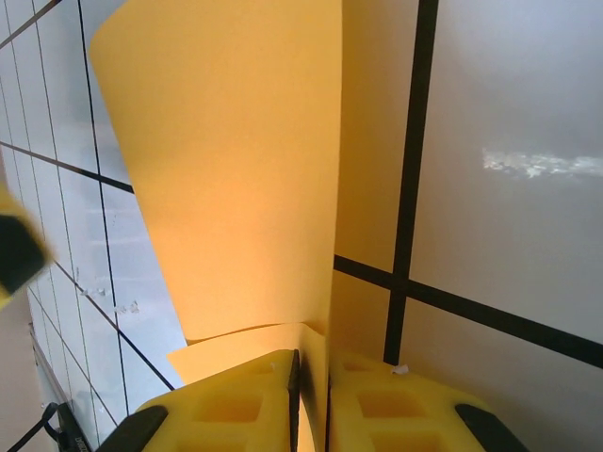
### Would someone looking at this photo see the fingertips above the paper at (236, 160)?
no

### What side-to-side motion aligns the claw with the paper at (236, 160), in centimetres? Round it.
left: 2 cm

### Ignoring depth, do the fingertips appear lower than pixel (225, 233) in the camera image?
yes

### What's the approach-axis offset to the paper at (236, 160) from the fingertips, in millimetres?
37 mm

